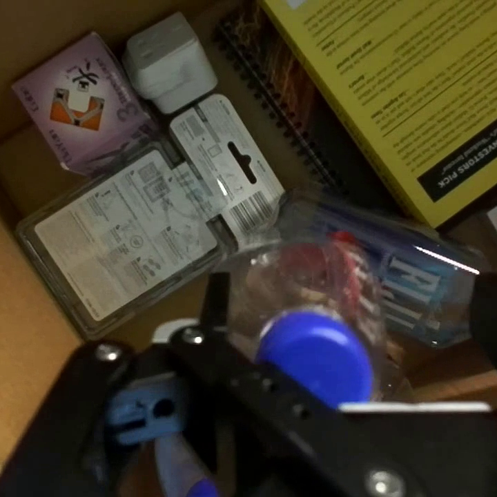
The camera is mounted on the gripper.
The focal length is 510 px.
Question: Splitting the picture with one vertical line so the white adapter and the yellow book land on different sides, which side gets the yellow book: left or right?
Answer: right

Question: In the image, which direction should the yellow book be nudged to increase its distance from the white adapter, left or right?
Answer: right

